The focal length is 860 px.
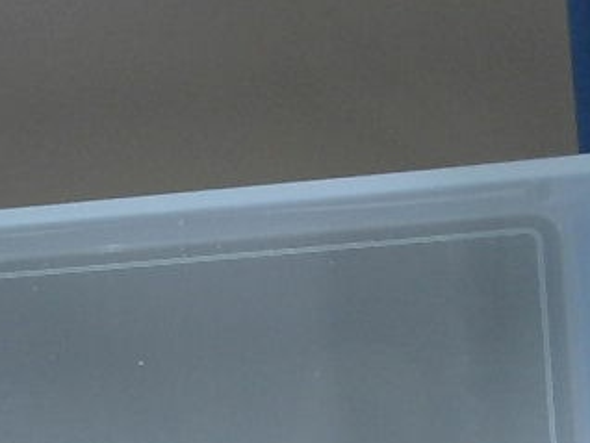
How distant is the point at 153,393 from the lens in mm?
304

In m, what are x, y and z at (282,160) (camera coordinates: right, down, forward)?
(-0.004, -0.021, 0.309)

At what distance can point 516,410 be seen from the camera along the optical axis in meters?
0.306

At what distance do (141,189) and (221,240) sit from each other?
0.111 feet

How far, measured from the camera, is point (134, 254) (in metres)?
0.306

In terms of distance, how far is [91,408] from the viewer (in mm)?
303

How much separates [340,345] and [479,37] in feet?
0.387

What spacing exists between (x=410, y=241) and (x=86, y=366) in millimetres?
124

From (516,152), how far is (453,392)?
8.7 centimetres

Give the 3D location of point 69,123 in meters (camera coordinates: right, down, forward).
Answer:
(-0.081, -0.035, 0.308)

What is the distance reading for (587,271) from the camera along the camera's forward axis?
0.987ft

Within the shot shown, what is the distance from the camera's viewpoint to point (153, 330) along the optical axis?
305mm

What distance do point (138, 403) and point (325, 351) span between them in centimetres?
7.0

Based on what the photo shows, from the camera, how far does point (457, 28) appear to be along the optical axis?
1.024 feet

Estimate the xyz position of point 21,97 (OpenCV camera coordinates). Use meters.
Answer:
(-0.098, -0.044, 0.308)

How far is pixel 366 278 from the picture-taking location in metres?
0.307

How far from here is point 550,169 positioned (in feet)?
0.760

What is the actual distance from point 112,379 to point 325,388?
0.077 metres
